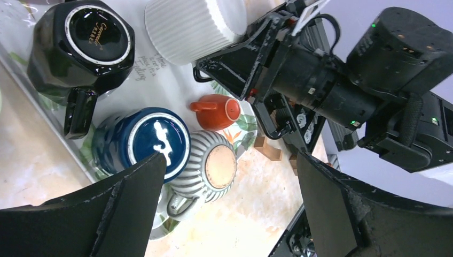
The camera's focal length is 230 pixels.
Prompt: If the robot turns its camera a little to the left, does the blue mug move toward the middle of the view?
A. no B. yes
Response: B.

Prompt: If a tool sits on the right side of the blue mug in the camera's view and pushes it sideways, will the blue mug move away from the gripper?
A. no B. yes
Response: B.

